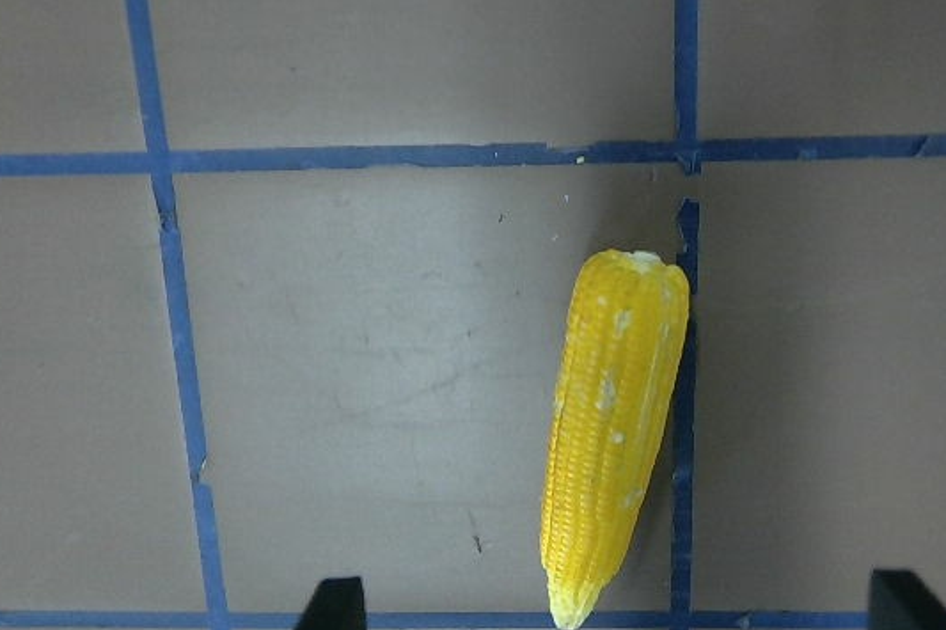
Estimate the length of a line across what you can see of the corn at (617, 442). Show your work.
Physical size ≈ 4.7 cm
Opposite edges: (550, 431), (657, 449)
Apparent size = sqrt((657 - 550)^2 + (449 - 431)^2) = 109 px
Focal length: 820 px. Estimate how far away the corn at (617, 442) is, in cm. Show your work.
Depth = focal length * physical size / apparent size = 820 * 4.7 / 109 = 35.4 cm
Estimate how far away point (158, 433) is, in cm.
41.0
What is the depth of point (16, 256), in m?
0.389
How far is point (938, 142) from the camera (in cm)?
36.1
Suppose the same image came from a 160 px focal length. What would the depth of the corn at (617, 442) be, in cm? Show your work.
Depth = focal length * physical size / apparent size = 160 * 4.7 / 109 = 6.9 cm
